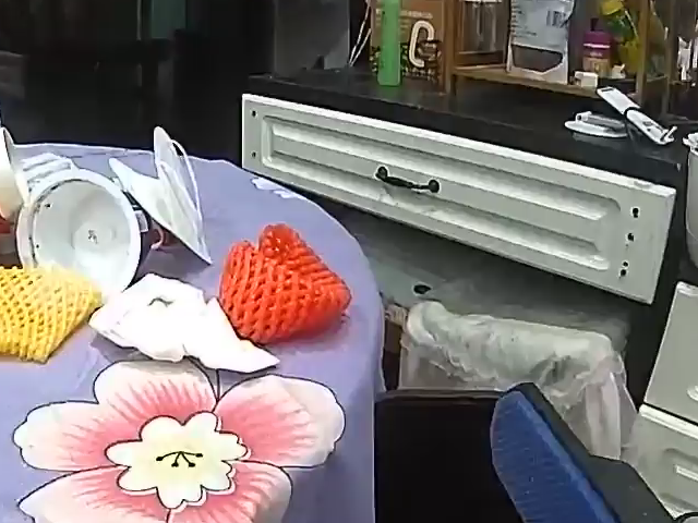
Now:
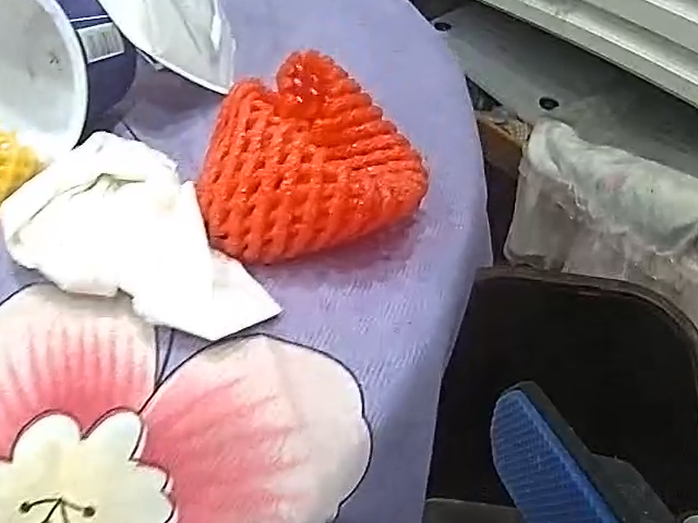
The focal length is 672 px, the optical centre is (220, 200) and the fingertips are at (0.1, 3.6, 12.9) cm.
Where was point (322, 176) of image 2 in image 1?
[298, 286]
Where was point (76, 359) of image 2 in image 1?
[164, 392]
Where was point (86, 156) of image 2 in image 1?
[143, 288]
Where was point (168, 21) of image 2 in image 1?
[177, 211]
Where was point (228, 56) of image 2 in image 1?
[204, 239]
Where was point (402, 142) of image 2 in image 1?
[334, 275]
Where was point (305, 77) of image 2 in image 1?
[277, 238]
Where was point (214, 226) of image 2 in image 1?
[234, 320]
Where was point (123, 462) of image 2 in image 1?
[211, 433]
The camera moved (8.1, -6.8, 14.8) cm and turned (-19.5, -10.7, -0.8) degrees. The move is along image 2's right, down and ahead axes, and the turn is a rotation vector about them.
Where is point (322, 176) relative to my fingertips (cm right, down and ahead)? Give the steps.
In image 1: (298, 286)
Lens distortion: small
With the camera's turn undone = (298, 286) rotated by (19.5, 10.7, 0.8) degrees = (433, 55)
Parallax in y = 55 − 176 = -121 px
Pixels from centre = 55 − 200 = -145 px
Depth = (focal length × move down − pixels from centre × move ahead) / parallax = (672 × (-6.8) − (-145) × 14.8) / (-121) = (-4569.6 − (-2146)) / (-121) = -2423.6 / (-121) = 20.0 cm
Right of the camera = (x − centre x) × depth / focal length = (322 − 220) × 20.0 / 672 = 3.0 cm
Down from the camera = (y − centre y) × depth / focal length = (176 − 200) × 20.0 / 672 = -0.7 cm
From the fingertips = (right, down, depth) − fingertips = (3.0, -0.7, 20.0) − (0.1, 3.6, 12.9) = (2.9, -4.3, 7.1) cm
Would closing now pinch that exact spot? no
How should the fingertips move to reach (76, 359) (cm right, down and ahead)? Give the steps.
In image 1: (164, 392)
Lens distortion: small
With the camera's turn undone = (164, 392) rotated by (19.5, 10.7, 0.8) degrees = (290, 158)
Parallax in x = 290 − 76 = 214 px
Pixels from centre = 290 − 220 = 70 px
Depth = (focal length × move right − pixels from centre × move ahead) / parallax = (672 × 8.1 − 70 × 14.8) / 214 = (5443.2 − 1036) / 214 = 4407.2 / 214 = 20.6 cm
Right of the camera ≈ -4.6 cm
Down from the camera ≈ 5.1 cm
From the fingertips = (right, down, depth) − fingertips = (-4.6, 5.1, 20.6) − (0.1, 3.6, 12.9) = (-4.7, 1.5, 7.7) cm
Would closing now pinch that exact spot? no
